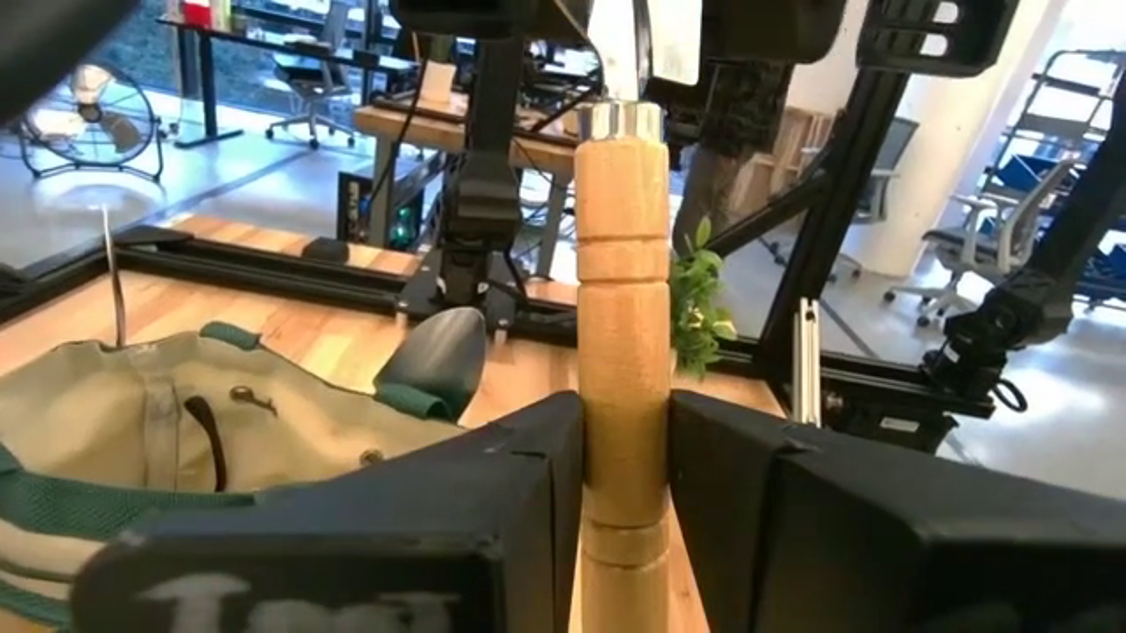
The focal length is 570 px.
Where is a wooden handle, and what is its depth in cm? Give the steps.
Location: (620, 164)
Endpoints: (580, 384), (670, 383)
Span in the image = √((670 − 580)² + (384 − 383)²) = 90 px
True span ≈ 1.6 cm
Depth = focal length × true span ÷ span in the image = 570 × 1.6 ÷ 90 = 10.1 cm
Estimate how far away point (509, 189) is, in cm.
57.8
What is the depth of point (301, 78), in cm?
437.7
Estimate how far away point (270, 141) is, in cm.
448.7
